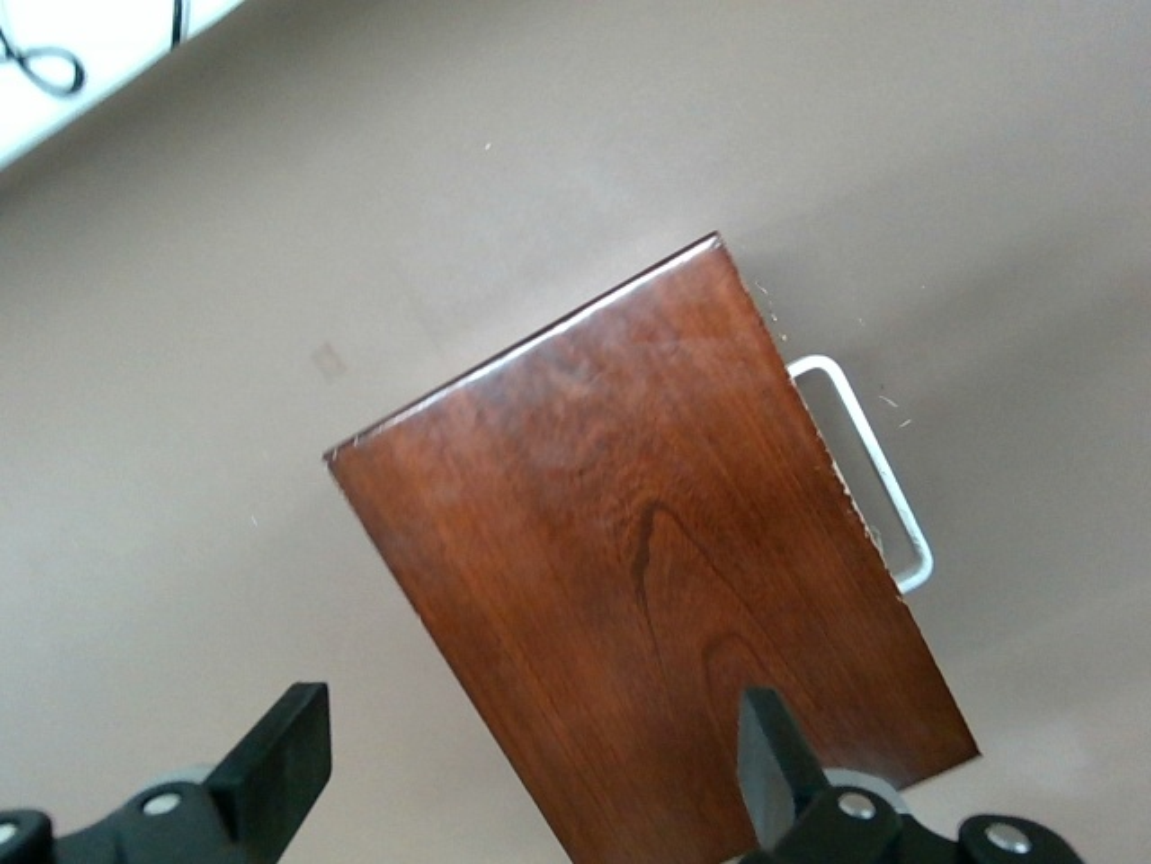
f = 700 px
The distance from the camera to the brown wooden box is 39.5 cm.
